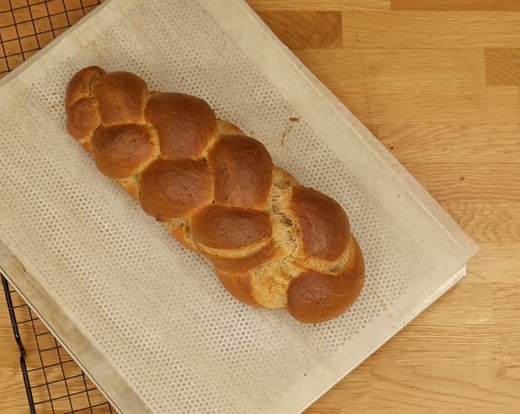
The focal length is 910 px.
The Euclidean distance from the point at (11, 224) to the baked bread seen at (219, 195) measures 8 inches.
By my estimate, the baked bread seen at (219, 195) is 30 inches from the camera.
From the viewpoint of this photo, the point at (11, 224) is 33 inches away.
The distance from the camera to the point at (154, 318) is 33 inches.
The point at (349, 263) has a depth from the camera of 32 inches.
The point at (281, 190) has a depth from the camera of 31 inches.
